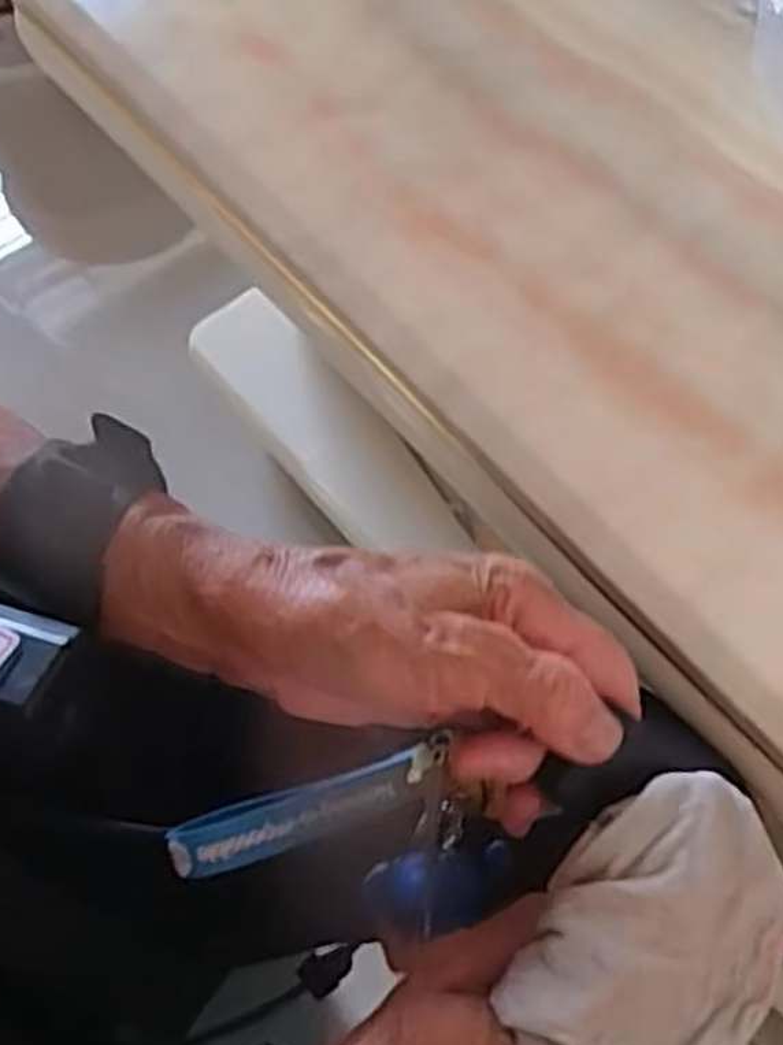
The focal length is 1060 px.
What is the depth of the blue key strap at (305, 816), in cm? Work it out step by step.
Edges: (170, 858), (442, 765)
Real size ≈ 9.8 cm
Apparent size = sqrt((442 - 170)^2 + (858 - 765)^2) = 287 px
Depth = focal length * real size / apparent size = 1060 * 9.8 / 287 = 36.2 cm
